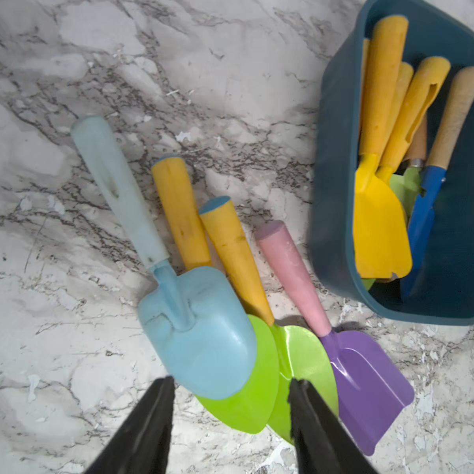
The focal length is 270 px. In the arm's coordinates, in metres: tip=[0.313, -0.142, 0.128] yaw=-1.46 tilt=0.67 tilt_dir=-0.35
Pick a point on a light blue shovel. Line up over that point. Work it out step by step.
Light blue shovel: pixel (200, 341)
Going straight down, the gripper lands at: (186, 339)
Offset right in the image ≈ 0.009 m
Offset up in the image ≈ -0.002 m
Image right, in the arm's axes = (cos(yaw), sin(yaw)) = (cos(-1.46), sin(-1.46)) = (0.111, -0.994)
Image up, in the arm's axes = (-sin(yaw), cos(yaw)) = (0.994, 0.111)
Move = offset right × image right + offset up × image up = 0.009 × (0.111, -0.994) + (-0.002) × (0.994, 0.111) = (-0.001, -0.009) m
Target = tip + move = (0.313, -0.142) + (-0.001, -0.009) = (0.312, -0.151) m
Distance to move = √((-0.001)² + (-0.009)²) = 0.009 m
Lined up already (within 0.02 m)? 0.009 < 0.02, so yes
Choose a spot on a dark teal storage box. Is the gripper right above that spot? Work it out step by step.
Dark teal storage box: pixel (332, 214)
Going straight down, the gripper lands at: (186, 339)
Offset right in the image ≈ 0.106 m
Offset up in the image ≈ 0.083 m
Image right, in the arm's axes = (cos(yaw), sin(yaw)) = (cos(-1.46), sin(-1.46)) = (0.111, -0.994)
Image up, in the arm's axes = (-sin(yaw), cos(yaw)) = (0.994, 0.111)
Move = offset right × image right + offset up × image up = 0.106 × (0.111, -0.994) + 0.083 × (0.994, 0.111) = (0.094, -0.096) m
Target = tip + move = (0.313, -0.142) + (0.094, -0.096) = (0.407, -0.238) m
Distance to move = √(0.094² + (-0.096)²) = 0.134 m
Lined up (within 0.02 m)? 0.134 ≥ 0.02, so no
